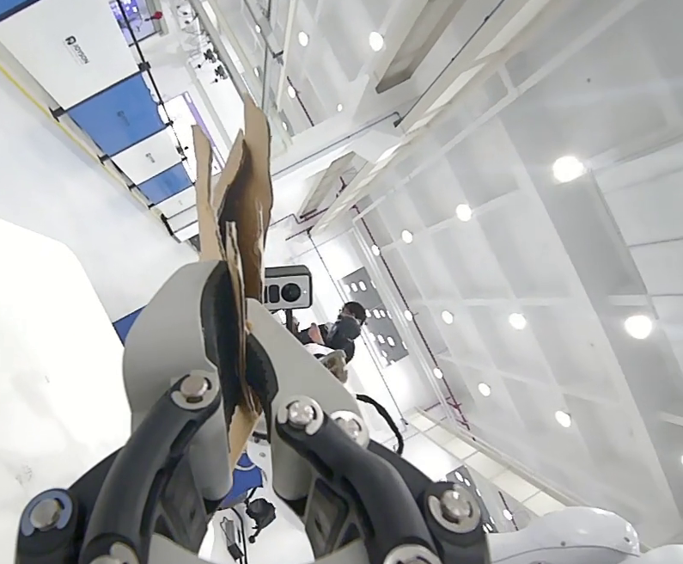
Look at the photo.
quick check: point (398, 268) or point (227, 518) closer to cam?
=> Point (227, 518).
Along the viewing direction, how far away is point (453, 496)?
=> 0.08m.
So how far away from us is point (46, 76) in this picture?
=> 3.35m.
